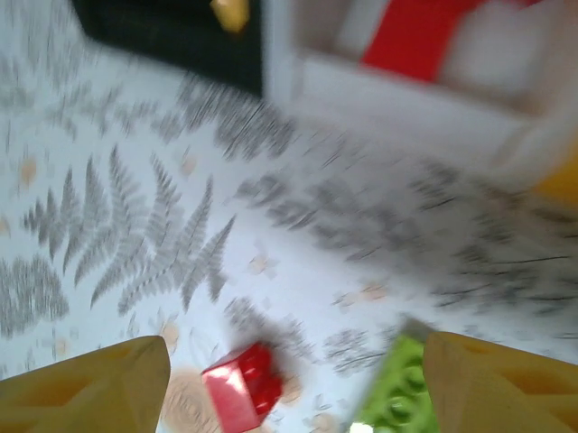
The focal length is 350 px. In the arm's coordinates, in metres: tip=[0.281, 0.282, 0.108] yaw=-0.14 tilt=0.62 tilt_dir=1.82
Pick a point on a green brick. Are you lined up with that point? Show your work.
Green brick: pixel (393, 404)
Where the gripper would land if lowered vertically: (341, 307)
Offset right in the picture ≈ 0.024 m
Offset up in the picture ≈ -0.042 m
Picture right, in the arm's axes = (cos(yaw), sin(yaw)) = (cos(-0.14), sin(-0.14)) = (0.990, -0.140)
Picture up, in the arm's axes = (-sin(yaw), cos(yaw)) = (0.140, 0.990)
Move = offset right * picture right + offset up * picture up = 0.024 * (0.990, -0.140) + (-0.042) * (0.140, 0.990) = (0.018, -0.045) m
Target = tip + move = (0.281, 0.282) + (0.018, -0.045) = (0.299, 0.237) m
Distance to move = sqrt(0.018^2 + (-0.045)^2) = 0.048 m
Lined up (within 0.02 m)? 0.048 >= 0.02, so no
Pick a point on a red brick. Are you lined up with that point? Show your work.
Red brick: pixel (242, 392)
Where the gripper would land if lowered vertically: (341, 307)
Offset right in the picture ≈ -0.042 m
Offset up in the picture ≈ -0.035 m
Picture right, in the arm's axes = (cos(yaw), sin(yaw)) = (cos(-0.14), sin(-0.14)) = (0.990, -0.140)
Picture up, in the arm's axes = (-sin(yaw), cos(yaw)) = (0.140, 0.990)
Move = offset right * picture right + offset up * picture up = -0.042 * (0.990, -0.140) + (-0.035) * (0.140, 0.990) = (-0.046, -0.029) m
Target = tip + move = (0.281, 0.282) + (-0.046, -0.029) = (0.235, 0.253) m
Distance to move = sqrt((-0.046)^2 + (-0.029)^2) = 0.054 m
Lined up (within 0.02 m)? 0.054 >= 0.02, so no
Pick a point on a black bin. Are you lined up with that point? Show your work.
Black bin: pixel (172, 36)
Where the gripper would land if lowered vertically: (341, 307)
Offset right in the picture ≈ -0.073 m
Offset up in the picture ≈ 0.136 m
Picture right, in the arm's axes = (cos(yaw), sin(yaw)) = (cos(-0.14), sin(-0.14)) = (0.990, -0.140)
Picture up, in the arm's axes = (-sin(yaw), cos(yaw)) = (0.140, 0.990)
Move = offset right * picture right + offset up * picture up = -0.073 * (0.990, -0.140) + 0.136 * (0.140, 0.990) = (-0.053, 0.145) m
Target = tip + move = (0.281, 0.282) + (-0.053, 0.145) = (0.228, 0.427) m
Distance to move = sqrt((-0.053)^2 + 0.145^2) = 0.154 m
Lined up (within 0.02 m)? 0.154 >= 0.02, so no
